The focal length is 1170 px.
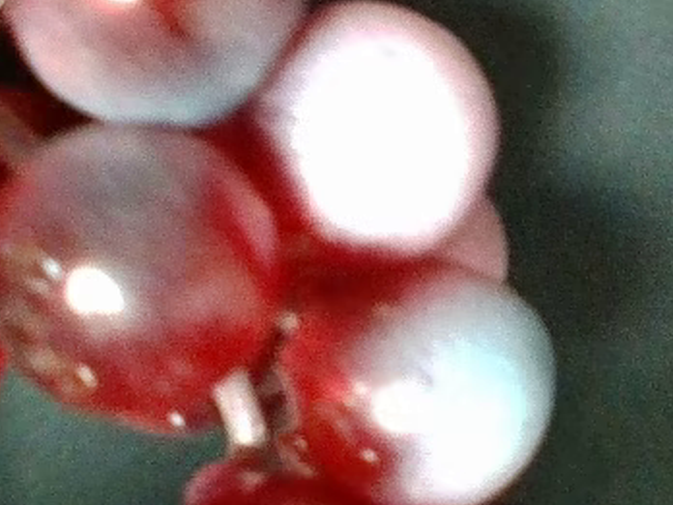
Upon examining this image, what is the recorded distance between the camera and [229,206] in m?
0.080

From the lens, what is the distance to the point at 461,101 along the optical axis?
86mm

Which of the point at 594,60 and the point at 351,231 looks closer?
the point at 351,231

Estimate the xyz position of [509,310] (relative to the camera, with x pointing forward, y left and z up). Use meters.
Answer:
(0.090, -0.013, -0.004)

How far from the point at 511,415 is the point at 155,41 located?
0.037 metres

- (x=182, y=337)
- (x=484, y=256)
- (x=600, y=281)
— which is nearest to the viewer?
(x=182, y=337)

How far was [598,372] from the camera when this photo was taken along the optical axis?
125mm

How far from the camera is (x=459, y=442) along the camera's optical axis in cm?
8.5

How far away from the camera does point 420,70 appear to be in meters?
0.086

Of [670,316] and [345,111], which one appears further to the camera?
[670,316]

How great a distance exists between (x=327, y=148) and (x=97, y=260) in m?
0.019

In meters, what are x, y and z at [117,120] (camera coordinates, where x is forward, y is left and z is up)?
(0.081, 0.015, 0.009)

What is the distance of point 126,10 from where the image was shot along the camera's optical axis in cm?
7.5

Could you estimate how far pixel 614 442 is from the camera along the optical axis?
0.422ft

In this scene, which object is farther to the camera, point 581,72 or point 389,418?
point 581,72

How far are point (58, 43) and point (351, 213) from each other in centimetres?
2.3

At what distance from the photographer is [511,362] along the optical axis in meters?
0.088

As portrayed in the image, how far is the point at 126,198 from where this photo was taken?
0.254 feet

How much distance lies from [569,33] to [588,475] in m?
0.050

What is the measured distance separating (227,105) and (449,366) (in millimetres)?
25

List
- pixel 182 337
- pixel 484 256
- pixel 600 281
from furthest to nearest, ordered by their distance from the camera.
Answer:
1. pixel 600 281
2. pixel 484 256
3. pixel 182 337

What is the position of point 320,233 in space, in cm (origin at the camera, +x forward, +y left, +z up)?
(8.6, 0.1, 0.1)
